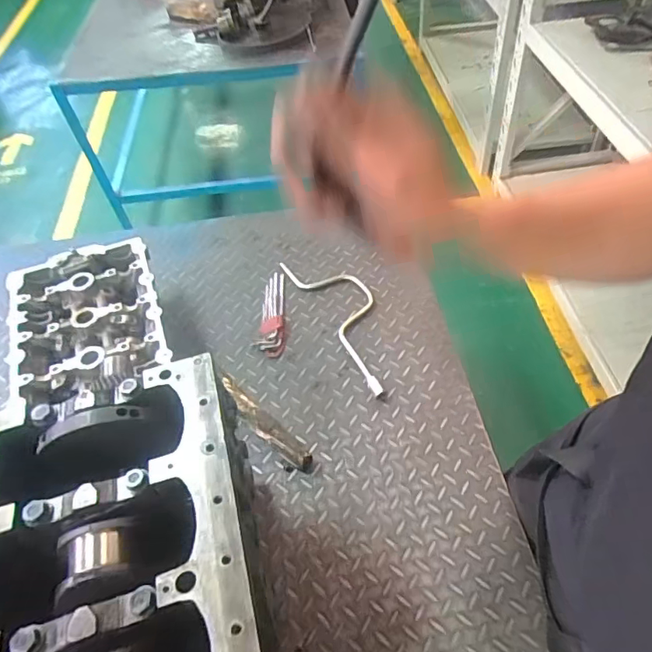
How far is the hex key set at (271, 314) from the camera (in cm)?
100.6
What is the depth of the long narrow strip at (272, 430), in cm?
85.2
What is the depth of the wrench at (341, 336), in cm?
99.5
